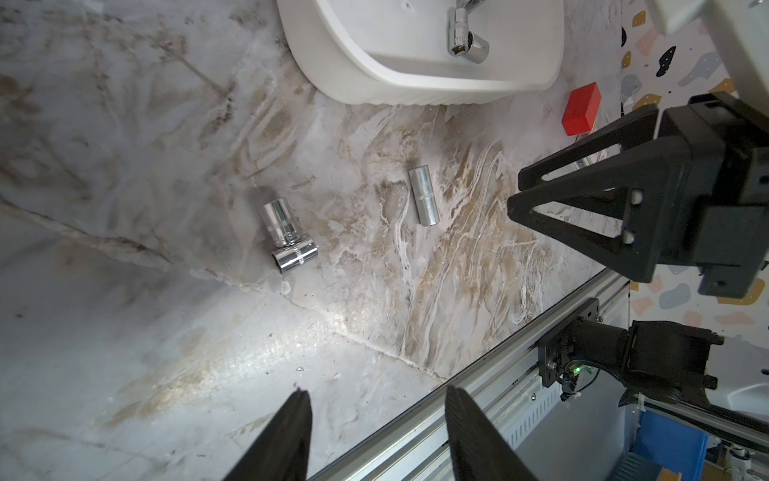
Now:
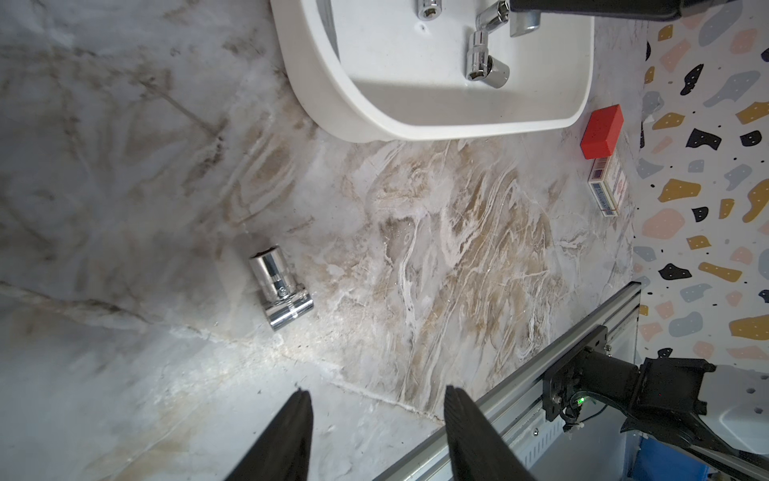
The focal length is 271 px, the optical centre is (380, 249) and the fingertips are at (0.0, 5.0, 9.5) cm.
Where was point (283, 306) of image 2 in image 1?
[290, 252]
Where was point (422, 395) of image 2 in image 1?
[421, 352]
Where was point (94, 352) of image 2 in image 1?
[124, 286]
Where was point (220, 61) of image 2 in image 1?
[228, 30]
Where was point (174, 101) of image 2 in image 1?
[189, 64]
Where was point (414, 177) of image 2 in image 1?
[405, 144]
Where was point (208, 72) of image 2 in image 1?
[217, 39]
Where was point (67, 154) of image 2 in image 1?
[99, 107]
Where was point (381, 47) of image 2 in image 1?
[371, 21]
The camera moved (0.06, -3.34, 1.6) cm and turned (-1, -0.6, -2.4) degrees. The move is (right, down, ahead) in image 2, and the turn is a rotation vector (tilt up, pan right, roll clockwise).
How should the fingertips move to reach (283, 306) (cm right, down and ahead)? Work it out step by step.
Same point in image 1: (290, 252)
Lens distortion: small
With the camera's turn undone = (290, 252) rotated by (1, 0.6, 2.4) degrees = (293, 244)
Disparity in y = 244 - 306 = -62 px
Pixels from centre = 244 - 249 = -5 px
Depth = (focal length * move down - pixels from centre * move ahead) / disparity = (271 * (-3.34) - (-5) * 1.6) / (-62) = (-905.14 - (-8)) / (-62) = -897.14 / (-62) = 14.5 cm
Right of the camera ≈ -5.2 cm
Down from the camera ≈ 2.8 cm
Offset = (right, down, depth) - fingertips = (-5.2, 2.8, 14.5) - (0.0, 5.0, 9.5) = (-5.2, -2.2, 5.0) cm
Between the fingers? no
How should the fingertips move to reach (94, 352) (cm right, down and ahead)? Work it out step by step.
Same point in image 1: (124, 286)
Lens distortion: small
With the camera's turn undone = (124, 286) rotated by (1, 0.6, 2.4) degrees = (129, 270)
Disparity in y = 270 - 352 = -82 px
Pixels from centre = 270 - 249 = 21 px
Depth = (focal length * move down - pixels from centre * move ahead) / disparity = (271 * (-3.34) - 21 * 1.6) / (-82) = (-905.14 - 33.6) / (-82) = -938.74 / (-82) = 11.4 cm
Right of the camera ≈ -12.1 cm
Down from the camera ≈ 4.1 cm
Offset = (right, down, depth) - fingertips = (-12.1, 4.1, 11.4) - (0.0, 5.0, 9.5) = (-12.1, -0.9, 1.9) cm
Between the fingers? no
